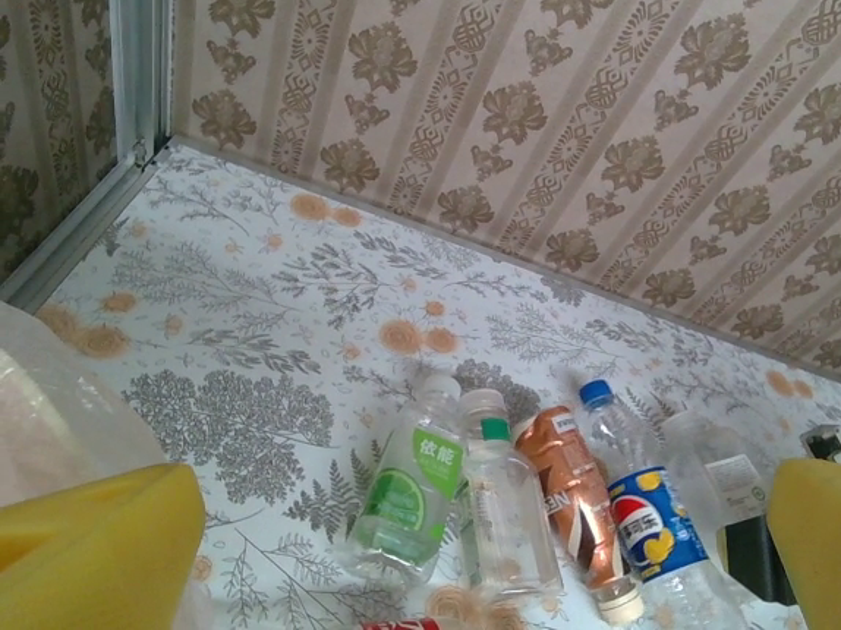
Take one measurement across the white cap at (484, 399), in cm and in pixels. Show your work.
Physical span ≈ 3.8 cm
Opposite edges: (460, 402), (503, 398)
Apparent span = √((503 − 460)² + (402 − 398)²) = 43 px
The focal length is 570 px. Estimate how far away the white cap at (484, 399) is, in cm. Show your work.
Distance = focal length × physical span / apparent span = 570 × 3.8 / 43 = 50.4 cm
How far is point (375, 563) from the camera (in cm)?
36.6
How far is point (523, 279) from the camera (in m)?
0.67
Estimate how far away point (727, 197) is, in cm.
63.1
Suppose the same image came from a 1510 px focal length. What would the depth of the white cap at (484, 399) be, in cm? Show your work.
Distance = focal length × physical span / apparent span = 1510 × 3.8 / 43 = 133.4 cm
